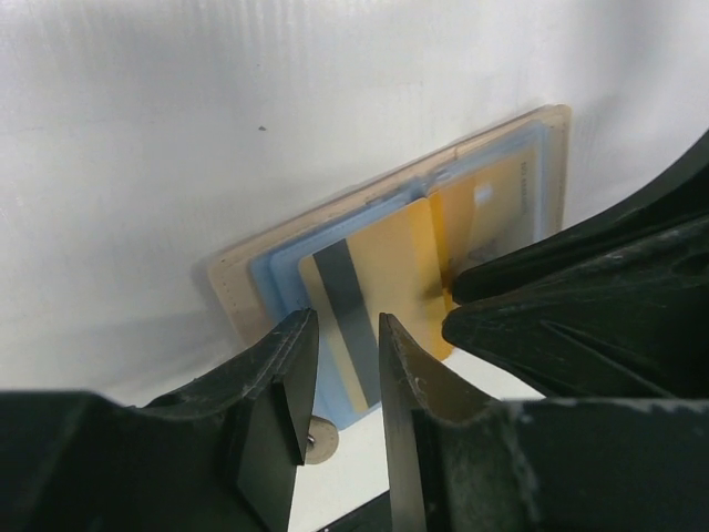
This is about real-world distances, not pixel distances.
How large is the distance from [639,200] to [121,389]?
0.192 m

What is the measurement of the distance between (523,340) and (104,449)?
0.139 metres

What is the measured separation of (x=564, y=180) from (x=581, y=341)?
10.2 centimetres

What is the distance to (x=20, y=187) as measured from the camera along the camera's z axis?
10.5cm

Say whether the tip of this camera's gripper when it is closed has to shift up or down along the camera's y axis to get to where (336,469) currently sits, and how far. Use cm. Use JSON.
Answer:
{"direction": "down", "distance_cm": 8.8}

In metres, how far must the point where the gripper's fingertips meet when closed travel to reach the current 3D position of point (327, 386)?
0.045

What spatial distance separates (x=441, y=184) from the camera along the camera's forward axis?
168 millimetres

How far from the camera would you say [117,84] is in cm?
10.6

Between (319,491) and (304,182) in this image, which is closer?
(304,182)

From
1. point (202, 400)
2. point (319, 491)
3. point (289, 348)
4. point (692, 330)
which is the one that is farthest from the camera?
point (319, 491)

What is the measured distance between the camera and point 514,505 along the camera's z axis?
2.8 centimetres

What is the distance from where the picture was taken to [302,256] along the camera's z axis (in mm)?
149

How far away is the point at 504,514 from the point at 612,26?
0.726 ft

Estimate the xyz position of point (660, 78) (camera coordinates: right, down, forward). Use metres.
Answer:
(0.160, -0.097, 0.216)

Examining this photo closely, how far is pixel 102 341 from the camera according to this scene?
131mm

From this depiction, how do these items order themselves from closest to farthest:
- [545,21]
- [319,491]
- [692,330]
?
[692,330]
[545,21]
[319,491]

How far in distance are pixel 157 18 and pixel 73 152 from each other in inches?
1.55

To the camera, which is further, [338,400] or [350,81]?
[338,400]

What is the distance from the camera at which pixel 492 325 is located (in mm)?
151

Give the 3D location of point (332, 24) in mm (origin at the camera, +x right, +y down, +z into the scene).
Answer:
(-5, -71, 126)

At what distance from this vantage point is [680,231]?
0.127 meters

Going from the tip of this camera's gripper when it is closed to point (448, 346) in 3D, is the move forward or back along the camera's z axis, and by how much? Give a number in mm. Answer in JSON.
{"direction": "forward", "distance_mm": 60}

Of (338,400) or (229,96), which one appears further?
(338,400)

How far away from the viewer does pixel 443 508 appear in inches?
1.91

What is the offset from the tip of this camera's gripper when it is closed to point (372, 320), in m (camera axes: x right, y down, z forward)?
(0.013, 0.006, 0.025)

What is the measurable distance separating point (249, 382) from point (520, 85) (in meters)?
0.157

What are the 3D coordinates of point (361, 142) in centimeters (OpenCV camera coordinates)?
(0.4, -4.3, 14.6)
